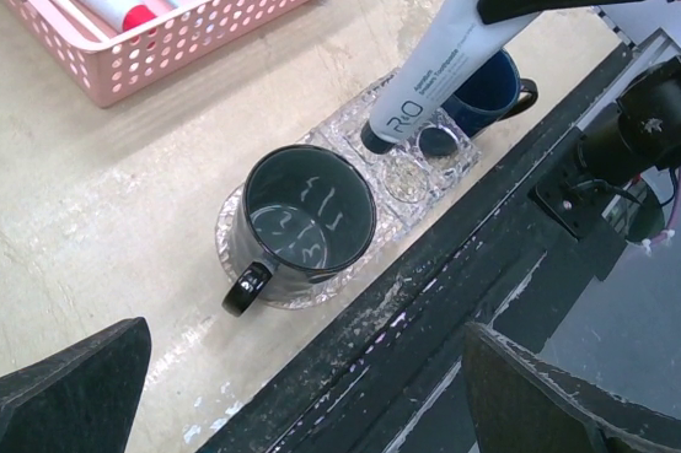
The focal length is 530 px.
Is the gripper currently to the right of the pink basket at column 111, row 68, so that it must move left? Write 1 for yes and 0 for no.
1

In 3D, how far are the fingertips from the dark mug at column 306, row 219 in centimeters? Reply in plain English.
From the fingertips, the distance to the dark mug at column 306, row 219 comes to 27.7 cm.

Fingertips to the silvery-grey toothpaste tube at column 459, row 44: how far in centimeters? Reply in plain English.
From the end effector fingertips to the silvery-grey toothpaste tube at column 459, row 44 it is 20.0 cm.

